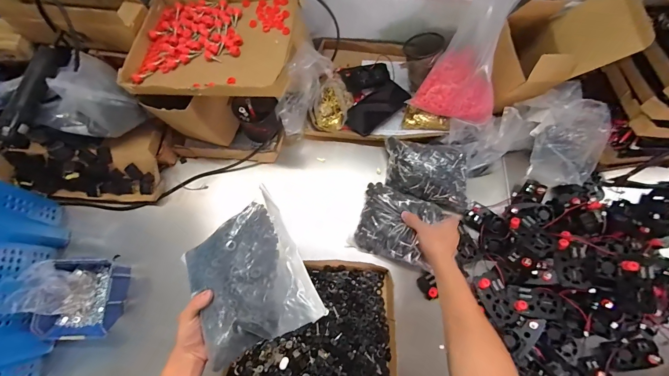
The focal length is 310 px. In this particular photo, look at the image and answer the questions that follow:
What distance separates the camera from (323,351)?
59.8 centimetres

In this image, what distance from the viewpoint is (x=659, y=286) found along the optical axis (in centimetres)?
66.0

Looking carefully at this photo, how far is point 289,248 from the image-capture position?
1.467 feet

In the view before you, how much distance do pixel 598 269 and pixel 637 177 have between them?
439mm

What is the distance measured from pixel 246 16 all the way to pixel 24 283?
24.09 inches

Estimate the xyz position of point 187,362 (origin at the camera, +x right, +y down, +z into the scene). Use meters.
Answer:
(-0.215, 0.256, 0.451)

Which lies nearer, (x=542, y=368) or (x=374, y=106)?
(x=542, y=368)

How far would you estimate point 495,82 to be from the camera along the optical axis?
2.264ft

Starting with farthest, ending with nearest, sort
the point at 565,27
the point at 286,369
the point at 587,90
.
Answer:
the point at 587,90 → the point at 565,27 → the point at 286,369

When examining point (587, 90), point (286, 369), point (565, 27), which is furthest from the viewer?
point (587, 90)

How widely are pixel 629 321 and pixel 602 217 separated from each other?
20.9 cm

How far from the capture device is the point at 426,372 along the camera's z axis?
64.4 cm

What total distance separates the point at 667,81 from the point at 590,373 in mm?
576

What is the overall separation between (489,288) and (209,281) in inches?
20.50

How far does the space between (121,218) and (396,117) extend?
74.5 cm

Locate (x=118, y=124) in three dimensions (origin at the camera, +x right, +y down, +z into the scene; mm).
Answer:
(-443, -130, 631)

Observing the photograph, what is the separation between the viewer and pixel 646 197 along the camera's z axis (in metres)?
0.741

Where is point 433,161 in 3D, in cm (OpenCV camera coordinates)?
(21.2, -5.6, 66.1)

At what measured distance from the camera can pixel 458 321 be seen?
44.4 cm

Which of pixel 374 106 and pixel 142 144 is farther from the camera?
pixel 374 106

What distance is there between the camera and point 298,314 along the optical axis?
411mm

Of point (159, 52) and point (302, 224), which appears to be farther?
point (302, 224)

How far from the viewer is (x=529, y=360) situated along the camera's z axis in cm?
58.0
